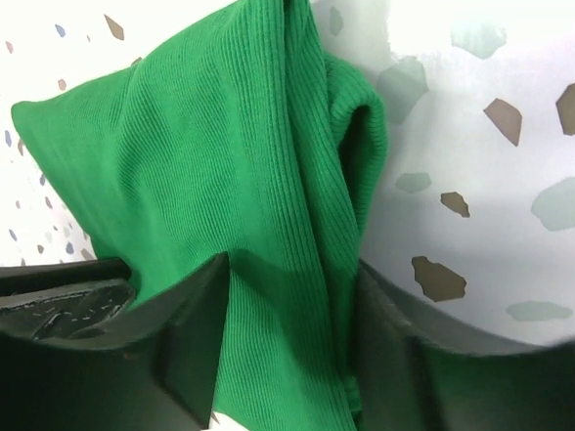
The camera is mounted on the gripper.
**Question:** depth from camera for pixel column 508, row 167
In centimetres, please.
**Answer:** The camera is 10.9 centimetres from pixel column 508, row 167.

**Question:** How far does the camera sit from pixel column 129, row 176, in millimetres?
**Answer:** It's roughly 173 millimetres from the lens.

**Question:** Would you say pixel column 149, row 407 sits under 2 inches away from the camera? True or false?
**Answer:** false

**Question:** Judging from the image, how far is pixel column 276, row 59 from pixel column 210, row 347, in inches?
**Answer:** It comes to 3.3 inches.

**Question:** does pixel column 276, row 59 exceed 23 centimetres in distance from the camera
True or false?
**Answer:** false

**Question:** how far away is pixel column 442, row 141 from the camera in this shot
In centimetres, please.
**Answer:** It's 11.7 centimetres away.

